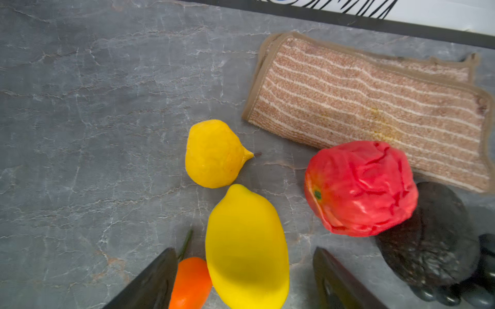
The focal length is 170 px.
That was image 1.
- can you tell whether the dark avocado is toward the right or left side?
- right
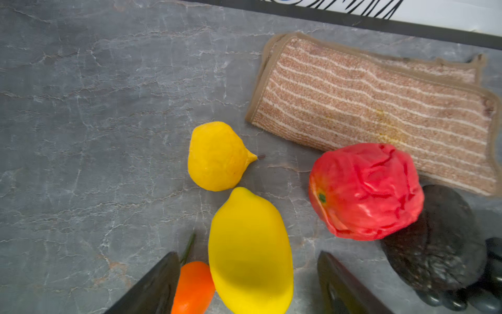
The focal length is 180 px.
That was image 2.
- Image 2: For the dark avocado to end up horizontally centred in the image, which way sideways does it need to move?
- left
